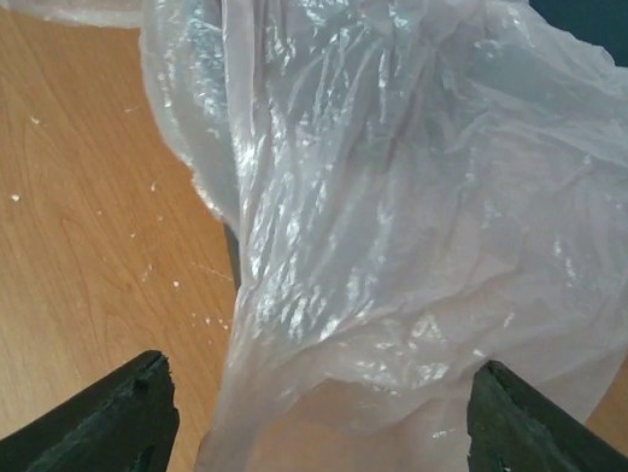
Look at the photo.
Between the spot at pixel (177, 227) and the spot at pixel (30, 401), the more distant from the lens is the spot at pixel (177, 227).
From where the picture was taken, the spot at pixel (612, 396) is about 41.5 centimeters away.
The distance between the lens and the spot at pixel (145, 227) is 41.4 centimeters.
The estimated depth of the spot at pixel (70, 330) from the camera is 37.2 centimeters.
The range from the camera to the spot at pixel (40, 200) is 41.0 centimeters.
